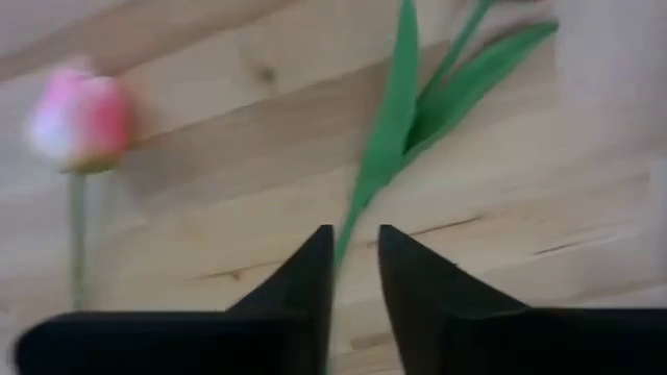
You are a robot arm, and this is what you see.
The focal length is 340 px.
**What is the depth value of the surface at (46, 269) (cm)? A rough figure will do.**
21 cm

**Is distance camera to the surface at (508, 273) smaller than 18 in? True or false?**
true

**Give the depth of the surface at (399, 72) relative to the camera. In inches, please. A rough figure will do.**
6 in

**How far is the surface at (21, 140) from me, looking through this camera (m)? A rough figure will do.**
0.17 m

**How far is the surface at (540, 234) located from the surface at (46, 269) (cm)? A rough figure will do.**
30 cm

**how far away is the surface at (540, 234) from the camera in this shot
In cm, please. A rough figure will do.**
19 cm

